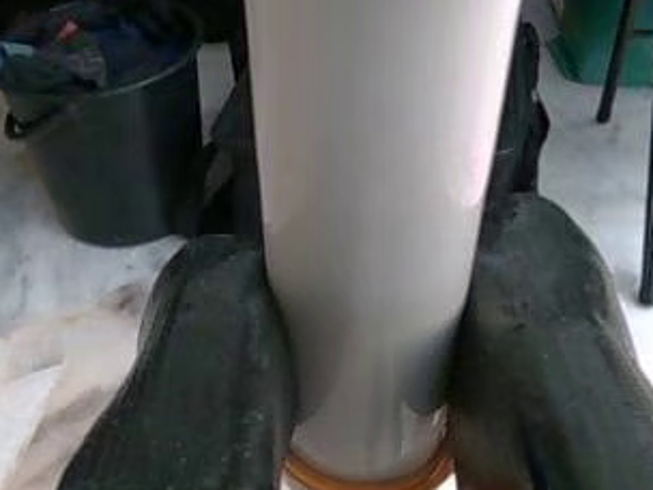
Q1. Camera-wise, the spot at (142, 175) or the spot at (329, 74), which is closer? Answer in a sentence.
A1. The spot at (329, 74) is closest.

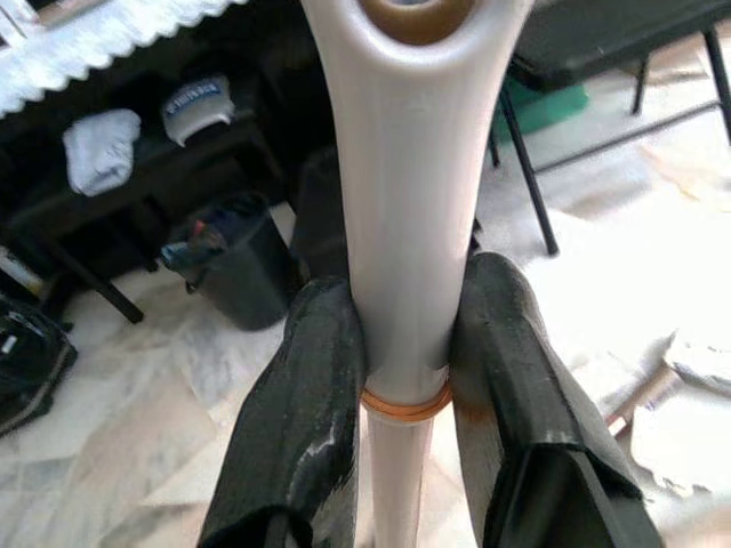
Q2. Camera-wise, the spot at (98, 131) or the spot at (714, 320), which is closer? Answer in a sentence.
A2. The spot at (714, 320) is closest.

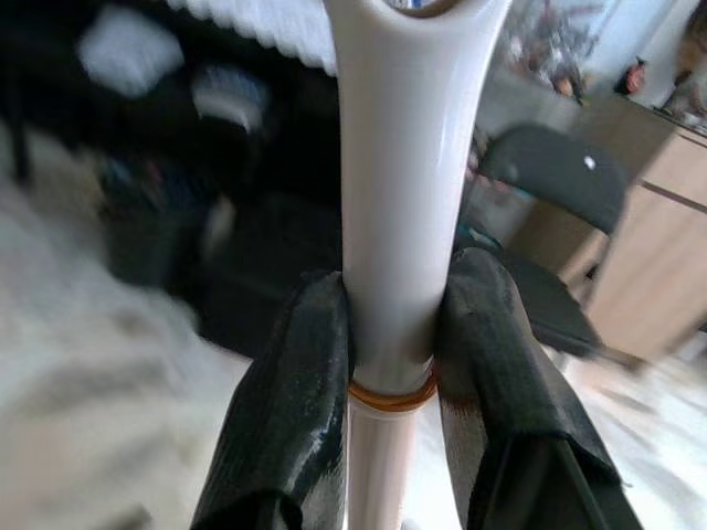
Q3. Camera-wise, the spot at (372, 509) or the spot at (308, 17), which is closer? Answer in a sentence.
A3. The spot at (372, 509) is closest.

